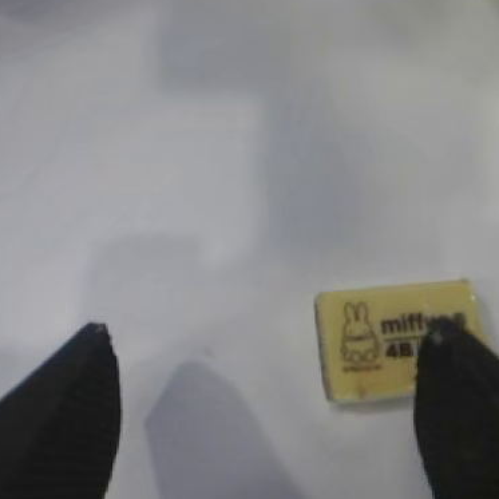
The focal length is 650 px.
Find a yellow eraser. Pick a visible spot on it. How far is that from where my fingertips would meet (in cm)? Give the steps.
Where the fingertips would meet: at (265, 339), depth ≈ 12.1 cm
Yellow eraser: at (396, 340), depth ≈ 13.2 cm
Forward = object depth − fingertip depth = 13.2 − 12.1 = 1.1 cm
Right of the fingertips ≈ 2.6 cm
Down from the fingertips ≈ 0.2 cm
Straight-line distance = √(forward² + right² + down²) = √(1.1² + 2.6² + 0.2²) = 2.8 cm
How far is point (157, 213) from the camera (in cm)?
14.8
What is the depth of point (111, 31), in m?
0.16
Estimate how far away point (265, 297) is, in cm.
14.4
